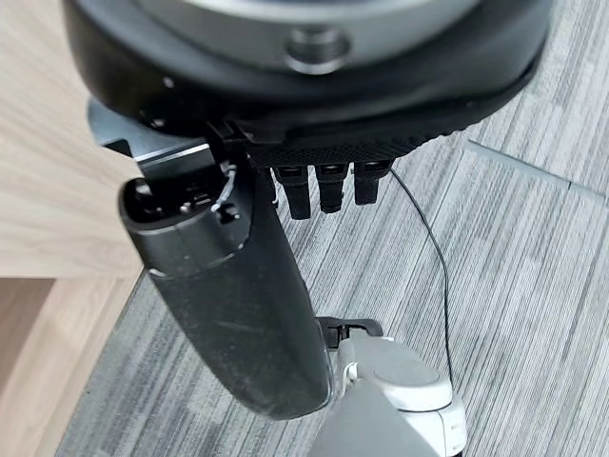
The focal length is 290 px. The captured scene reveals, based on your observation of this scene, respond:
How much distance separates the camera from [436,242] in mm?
588

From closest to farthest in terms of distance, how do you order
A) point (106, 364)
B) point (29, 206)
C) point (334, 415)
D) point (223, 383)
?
point (223, 383)
point (334, 415)
point (29, 206)
point (106, 364)

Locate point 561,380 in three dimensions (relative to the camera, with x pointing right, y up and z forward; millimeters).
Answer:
(492, -271, 542)

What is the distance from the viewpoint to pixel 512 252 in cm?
58.0

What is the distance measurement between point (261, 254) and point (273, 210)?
13 mm

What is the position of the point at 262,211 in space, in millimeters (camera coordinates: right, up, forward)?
(-10, 6, 70)

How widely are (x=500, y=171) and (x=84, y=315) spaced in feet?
2.79

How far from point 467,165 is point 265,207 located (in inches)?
26.01

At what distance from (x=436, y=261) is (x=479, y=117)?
0.58 m

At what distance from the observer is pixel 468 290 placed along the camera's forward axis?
57.3cm

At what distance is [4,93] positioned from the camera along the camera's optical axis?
0.706 ft

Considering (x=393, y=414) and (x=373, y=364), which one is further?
(x=373, y=364)

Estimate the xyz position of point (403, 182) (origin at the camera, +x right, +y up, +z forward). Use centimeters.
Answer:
(21.1, 11.8, 60.6)

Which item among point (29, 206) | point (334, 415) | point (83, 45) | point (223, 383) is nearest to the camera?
point (83, 45)

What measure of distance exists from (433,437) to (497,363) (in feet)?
1.31

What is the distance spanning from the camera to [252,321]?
73 mm

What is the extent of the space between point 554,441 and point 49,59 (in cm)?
90.9

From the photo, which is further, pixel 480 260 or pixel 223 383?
pixel 480 260

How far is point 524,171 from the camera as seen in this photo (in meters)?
0.60

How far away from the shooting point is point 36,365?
46.4 centimetres

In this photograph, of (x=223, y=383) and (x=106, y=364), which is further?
(x=106, y=364)

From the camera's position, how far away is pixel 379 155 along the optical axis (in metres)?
0.07

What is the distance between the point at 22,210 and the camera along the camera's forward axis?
0.28 metres
